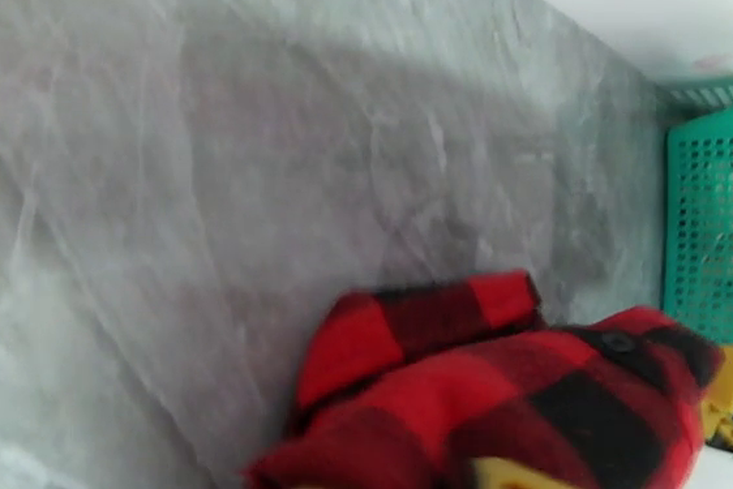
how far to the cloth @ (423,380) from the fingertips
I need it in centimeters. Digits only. 1.9
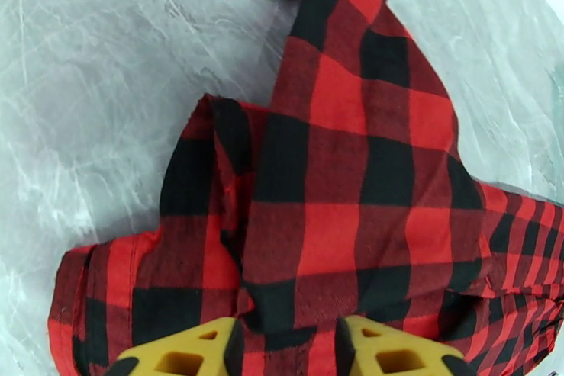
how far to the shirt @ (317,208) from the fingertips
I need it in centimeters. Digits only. 7.3
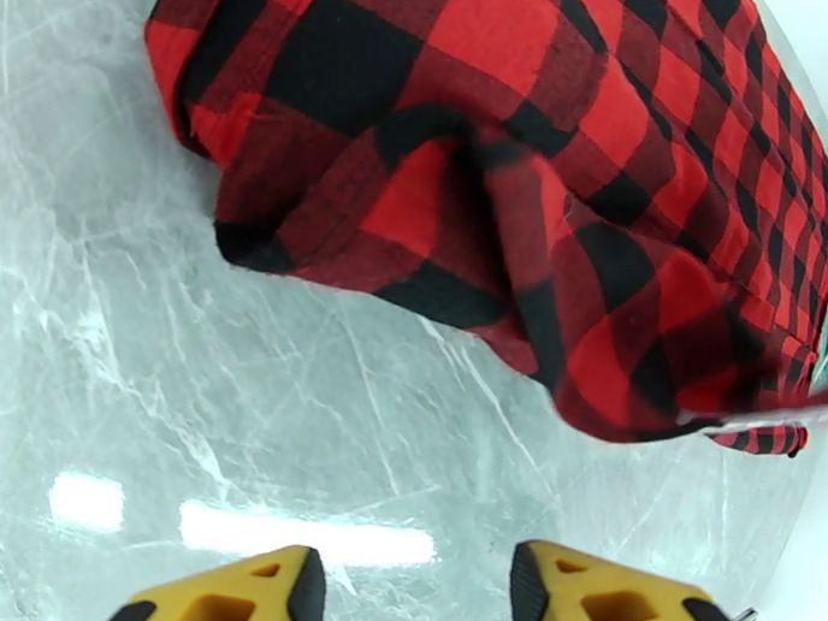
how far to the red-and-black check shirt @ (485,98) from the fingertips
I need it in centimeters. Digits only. 13.6
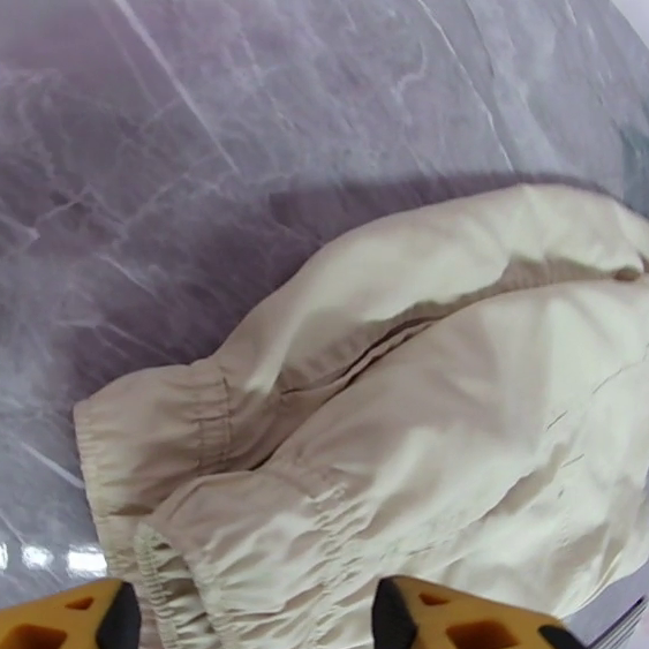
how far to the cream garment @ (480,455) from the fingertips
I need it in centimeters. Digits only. 9.5
